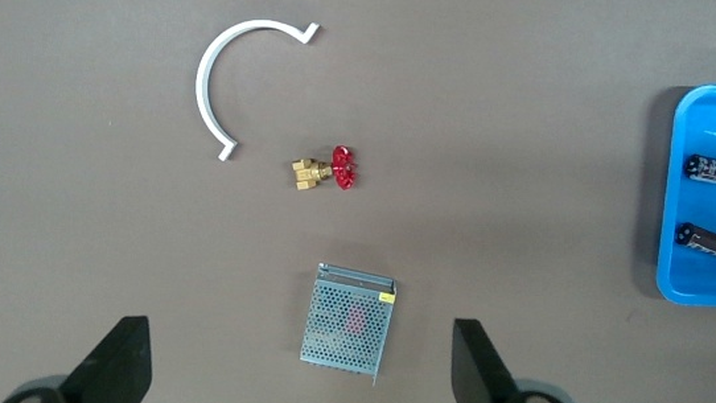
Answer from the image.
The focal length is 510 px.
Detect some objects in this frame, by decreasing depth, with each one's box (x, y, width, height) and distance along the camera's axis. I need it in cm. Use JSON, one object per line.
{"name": "brass valve", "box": [292, 159, 41, 31], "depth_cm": 62.0}
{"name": "white curved plastic part", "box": [196, 20, 124, 141], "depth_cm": 61.3}

